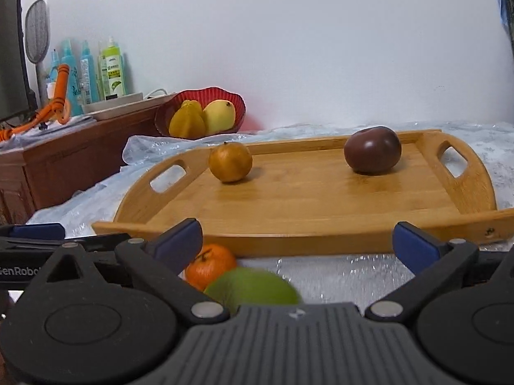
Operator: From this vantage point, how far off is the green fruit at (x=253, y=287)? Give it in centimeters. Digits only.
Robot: 14.4
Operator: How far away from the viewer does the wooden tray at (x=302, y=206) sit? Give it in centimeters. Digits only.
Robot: 29.0
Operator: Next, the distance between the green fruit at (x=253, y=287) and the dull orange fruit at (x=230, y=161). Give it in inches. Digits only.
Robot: 8.6
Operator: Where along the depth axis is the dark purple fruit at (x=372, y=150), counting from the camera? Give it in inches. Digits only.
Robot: 12.7
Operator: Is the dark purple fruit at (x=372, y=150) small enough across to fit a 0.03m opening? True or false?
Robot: false
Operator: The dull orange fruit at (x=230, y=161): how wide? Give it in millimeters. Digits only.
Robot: 53
